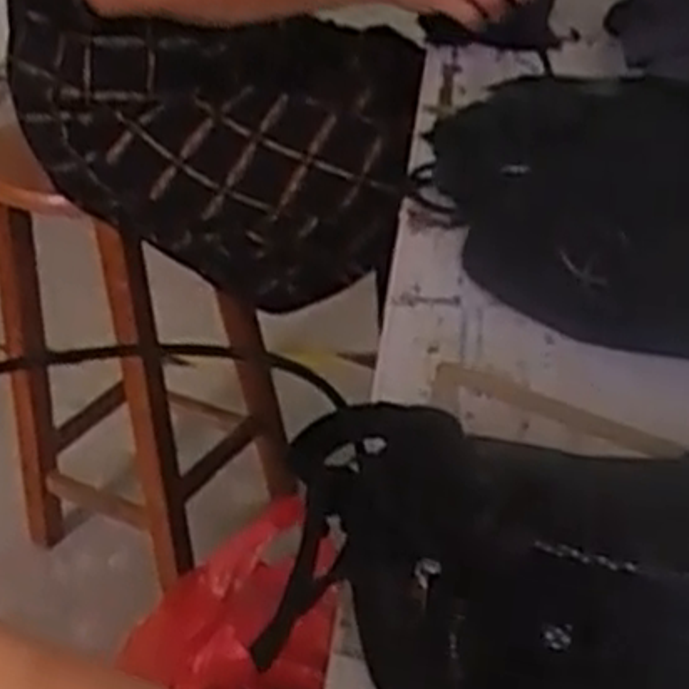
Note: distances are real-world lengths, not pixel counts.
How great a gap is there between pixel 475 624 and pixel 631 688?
62mm

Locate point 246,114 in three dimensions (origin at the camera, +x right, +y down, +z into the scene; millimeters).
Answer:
(-99, -232, 1264)

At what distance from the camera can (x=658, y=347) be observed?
74.5cm

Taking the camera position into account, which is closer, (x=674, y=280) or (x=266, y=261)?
(x=674, y=280)

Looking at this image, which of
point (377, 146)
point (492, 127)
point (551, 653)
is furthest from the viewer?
point (377, 146)

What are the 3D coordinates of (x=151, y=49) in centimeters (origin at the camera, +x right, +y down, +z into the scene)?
(-19.8, -30.0, 128.1)

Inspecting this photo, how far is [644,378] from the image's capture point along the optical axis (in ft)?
2.397

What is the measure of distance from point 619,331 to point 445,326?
0.114 meters

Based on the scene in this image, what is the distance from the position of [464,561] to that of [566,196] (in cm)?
44.5

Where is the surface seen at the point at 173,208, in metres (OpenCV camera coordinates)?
(-0.179, -0.140, 1.286)

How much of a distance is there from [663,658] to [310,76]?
0.931 meters

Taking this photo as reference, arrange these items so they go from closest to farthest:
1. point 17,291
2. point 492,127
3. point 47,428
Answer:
point 492,127
point 17,291
point 47,428

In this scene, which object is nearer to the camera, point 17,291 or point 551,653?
point 551,653

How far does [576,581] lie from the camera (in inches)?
16.97

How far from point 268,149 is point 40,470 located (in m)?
0.714

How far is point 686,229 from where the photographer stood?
2.584ft

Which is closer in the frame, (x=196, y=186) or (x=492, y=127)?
(x=492, y=127)

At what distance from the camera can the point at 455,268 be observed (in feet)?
2.893

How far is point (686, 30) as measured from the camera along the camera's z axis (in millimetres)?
1031

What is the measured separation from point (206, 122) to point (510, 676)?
90.9 cm

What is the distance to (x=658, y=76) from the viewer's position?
1075mm

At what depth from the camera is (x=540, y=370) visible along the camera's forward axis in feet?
2.486

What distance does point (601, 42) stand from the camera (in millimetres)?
1260
